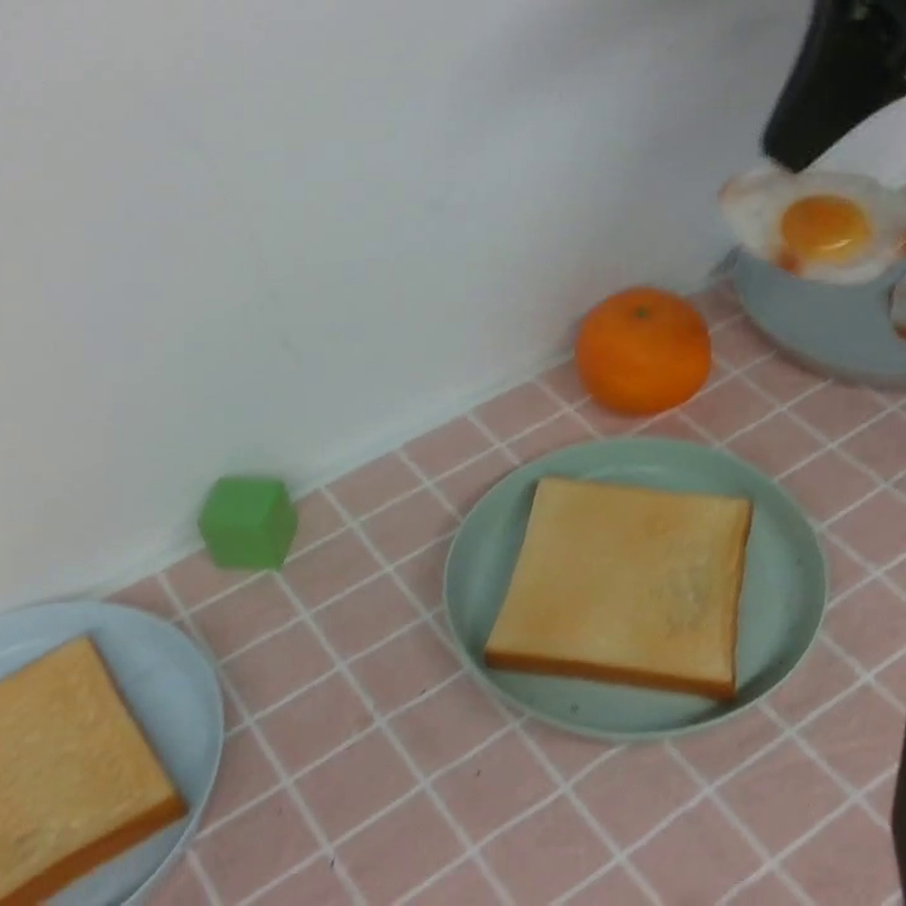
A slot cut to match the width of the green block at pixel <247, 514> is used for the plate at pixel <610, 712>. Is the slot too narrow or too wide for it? Too narrow
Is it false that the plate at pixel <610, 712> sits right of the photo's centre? No
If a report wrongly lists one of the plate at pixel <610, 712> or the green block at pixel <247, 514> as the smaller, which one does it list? The plate
